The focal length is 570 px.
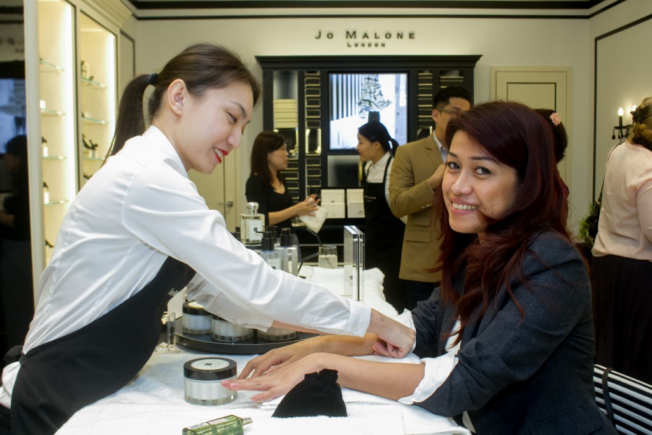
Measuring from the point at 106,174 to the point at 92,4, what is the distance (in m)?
4.04

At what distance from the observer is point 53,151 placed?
13.9 ft

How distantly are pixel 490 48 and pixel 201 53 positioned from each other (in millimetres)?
5538

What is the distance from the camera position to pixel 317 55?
6059 mm

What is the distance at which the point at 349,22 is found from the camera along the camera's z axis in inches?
242

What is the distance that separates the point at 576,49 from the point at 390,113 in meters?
2.27

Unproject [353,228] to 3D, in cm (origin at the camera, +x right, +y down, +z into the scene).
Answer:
(10, 4, 220)

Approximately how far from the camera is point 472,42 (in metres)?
6.19

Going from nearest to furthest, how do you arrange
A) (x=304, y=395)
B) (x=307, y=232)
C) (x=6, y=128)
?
(x=304, y=395) < (x=6, y=128) < (x=307, y=232)

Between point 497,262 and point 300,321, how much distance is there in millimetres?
449

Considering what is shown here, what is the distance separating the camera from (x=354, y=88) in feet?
19.2

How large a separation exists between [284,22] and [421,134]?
194 cm

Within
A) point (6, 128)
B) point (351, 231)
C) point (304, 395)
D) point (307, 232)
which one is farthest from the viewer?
point (307, 232)

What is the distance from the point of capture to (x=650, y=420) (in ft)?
3.81

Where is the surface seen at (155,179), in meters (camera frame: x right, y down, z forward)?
(-0.34, -0.08, 1.12)

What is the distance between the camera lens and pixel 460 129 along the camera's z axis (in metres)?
1.35

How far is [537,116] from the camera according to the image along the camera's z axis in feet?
4.15

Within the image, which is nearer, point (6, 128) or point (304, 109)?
point (6, 128)

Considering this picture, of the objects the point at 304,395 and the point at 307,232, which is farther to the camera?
the point at 307,232

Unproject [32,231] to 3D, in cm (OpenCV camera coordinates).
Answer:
(-178, 8, 343)

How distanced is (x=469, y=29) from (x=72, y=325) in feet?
19.5

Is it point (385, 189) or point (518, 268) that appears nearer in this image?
point (518, 268)

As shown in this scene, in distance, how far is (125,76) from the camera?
567 centimetres
